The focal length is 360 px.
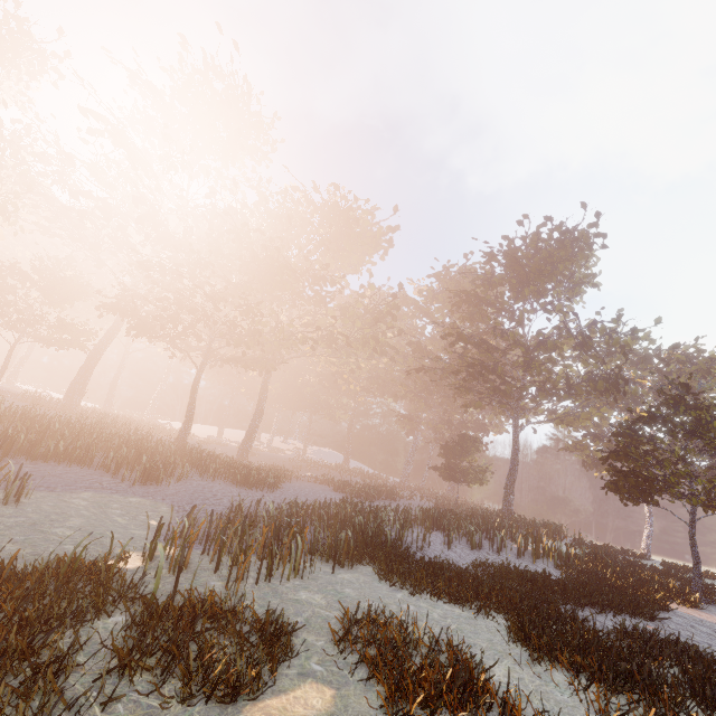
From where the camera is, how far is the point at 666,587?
1485 cm

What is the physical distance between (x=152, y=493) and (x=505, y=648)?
16538mm

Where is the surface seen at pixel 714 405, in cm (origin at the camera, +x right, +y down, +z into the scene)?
(1647, 220, 1655)

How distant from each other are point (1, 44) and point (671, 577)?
54.7 m

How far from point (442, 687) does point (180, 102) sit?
1965 inches

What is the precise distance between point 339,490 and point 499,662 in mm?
30374

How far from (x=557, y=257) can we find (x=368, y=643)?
33.1 m

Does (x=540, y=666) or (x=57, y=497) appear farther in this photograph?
(x=57, y=497)

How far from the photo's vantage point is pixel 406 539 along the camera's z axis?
16.0m

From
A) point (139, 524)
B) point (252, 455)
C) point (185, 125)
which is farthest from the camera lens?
point (252, 455)

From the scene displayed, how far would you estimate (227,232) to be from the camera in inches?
1182

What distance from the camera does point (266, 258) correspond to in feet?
113

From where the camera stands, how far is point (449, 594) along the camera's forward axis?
9.50 meters

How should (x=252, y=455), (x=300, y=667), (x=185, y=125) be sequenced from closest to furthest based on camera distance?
(x=300, y=667) → (x=185, y=125) → (x=252, y=455)

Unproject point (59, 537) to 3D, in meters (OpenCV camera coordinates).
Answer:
(-7.51, 4.52, 9.02)

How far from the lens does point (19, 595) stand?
544 centimetres

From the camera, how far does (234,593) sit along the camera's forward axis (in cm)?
743

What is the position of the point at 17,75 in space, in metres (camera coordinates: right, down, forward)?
(-26.97, -22.36, 28.34)

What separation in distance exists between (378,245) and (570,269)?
2478cm

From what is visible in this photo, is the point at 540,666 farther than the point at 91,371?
No

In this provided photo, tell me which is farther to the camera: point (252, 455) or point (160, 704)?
point (252, 455)

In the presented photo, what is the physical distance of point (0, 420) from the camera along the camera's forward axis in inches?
717

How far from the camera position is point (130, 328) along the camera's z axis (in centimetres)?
3044
